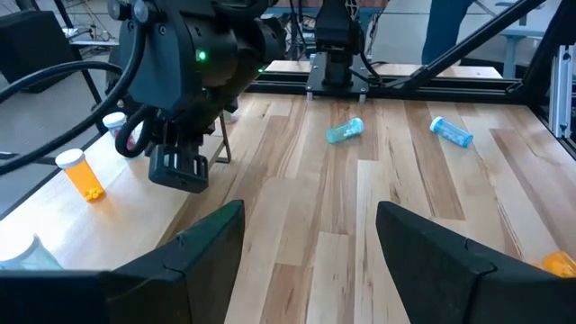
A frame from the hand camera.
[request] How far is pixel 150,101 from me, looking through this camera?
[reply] It's 0.209 m away.
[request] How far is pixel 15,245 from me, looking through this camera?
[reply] It's 0.227 m away.
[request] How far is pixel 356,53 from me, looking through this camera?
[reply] It's 0.561 m away.
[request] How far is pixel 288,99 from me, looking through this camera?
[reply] It's 0.610 m away.
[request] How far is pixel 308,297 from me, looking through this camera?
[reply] It's 0.289 m away.
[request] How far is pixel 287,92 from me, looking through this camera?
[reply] It's 0.628 m away.
